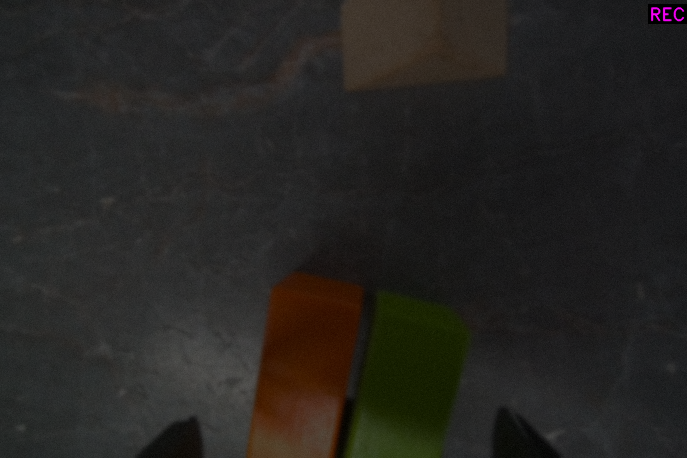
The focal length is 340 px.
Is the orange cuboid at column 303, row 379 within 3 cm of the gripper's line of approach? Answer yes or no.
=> Yes
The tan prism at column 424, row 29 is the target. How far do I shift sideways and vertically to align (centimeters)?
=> Right 2.1 cm, up 10.0 cm
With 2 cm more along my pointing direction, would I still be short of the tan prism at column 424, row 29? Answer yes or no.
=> Yes
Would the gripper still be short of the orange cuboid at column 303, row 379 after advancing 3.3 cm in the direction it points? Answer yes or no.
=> No
